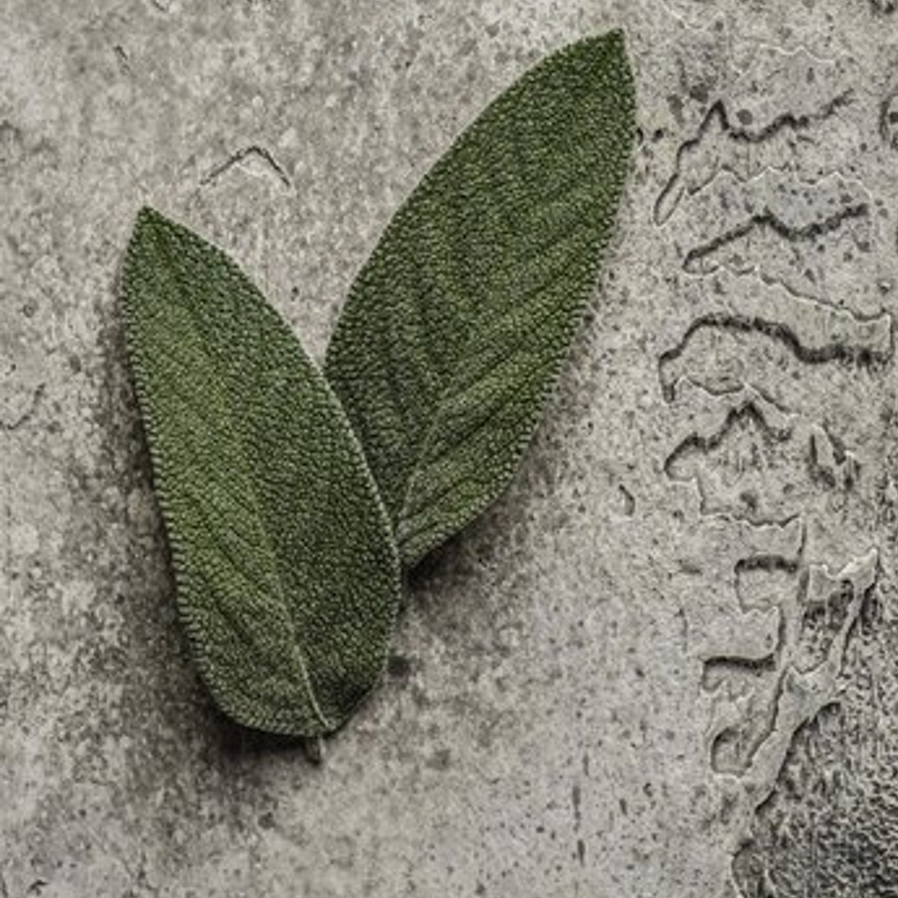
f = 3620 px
How long would the green velvety leaf at pixel column 482, row 292 be if I held it up to a ruler in meters?

0.059 metres

how wide the green velvety leaf at pixel column 482, row 292 is in meters?

0.022 metres

How long do you think the pair of sage leaves at pixel column 378, row 402 is in meters?

0.079 metres

0.08 metres: is the pair of sage leaves at pixel column 378, row 402 wider than that?

no

Guess how far the pair of sage leaves at pixel column 378, row 402 is from the lens. Answer in meters.

0.384 metres

